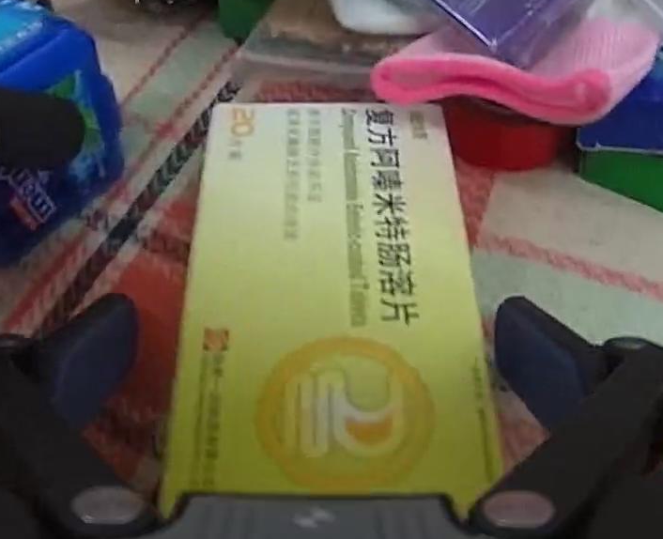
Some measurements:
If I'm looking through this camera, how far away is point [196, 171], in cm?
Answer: 20.5
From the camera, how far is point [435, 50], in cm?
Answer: 18.1
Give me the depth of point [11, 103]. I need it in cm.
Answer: 13.2
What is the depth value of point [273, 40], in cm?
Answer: 21.1
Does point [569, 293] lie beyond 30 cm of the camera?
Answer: No
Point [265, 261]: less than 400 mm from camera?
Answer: Yes
